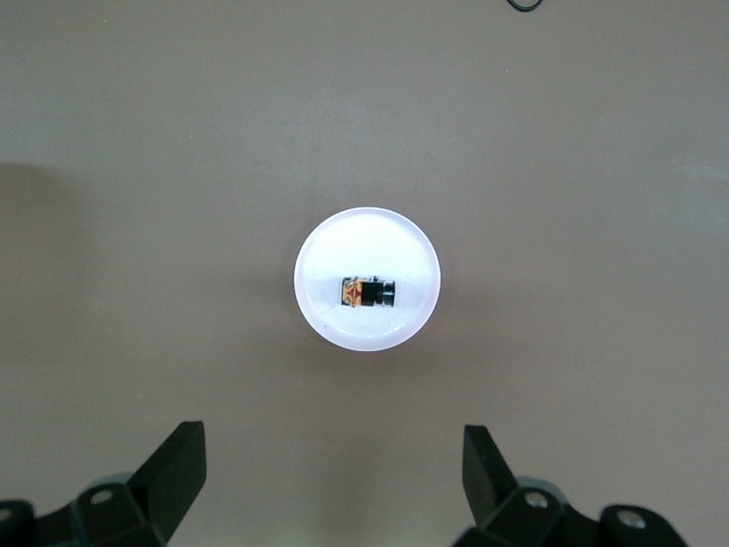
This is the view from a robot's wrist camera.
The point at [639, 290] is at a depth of 58.3 centimetres.
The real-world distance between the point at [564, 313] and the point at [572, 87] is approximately 28.9 centimetres.
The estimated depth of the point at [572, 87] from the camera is 54.3 centimetres.
